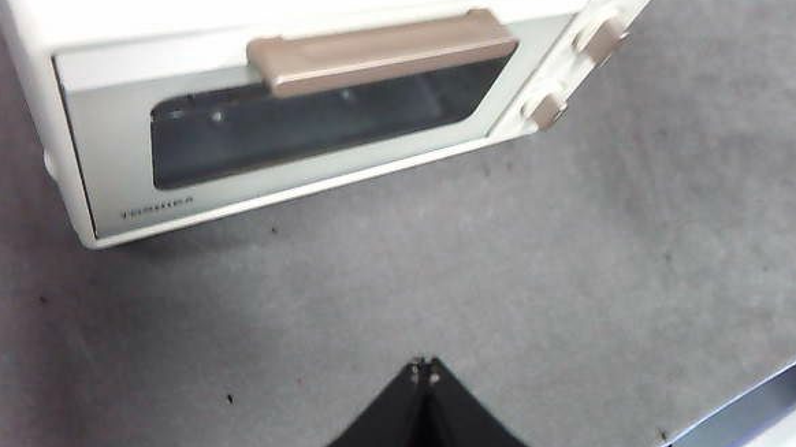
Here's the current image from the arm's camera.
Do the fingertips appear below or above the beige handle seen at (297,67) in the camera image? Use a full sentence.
In the camera image, the fingertips are below the beige handle seen at (297,67).
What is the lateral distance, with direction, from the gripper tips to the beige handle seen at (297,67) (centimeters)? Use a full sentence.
Lining my fingers up with the beige handle seen at (297,67) takes a sideways move of 5.5 cm left.
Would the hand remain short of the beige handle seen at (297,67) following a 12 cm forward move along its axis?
Yep
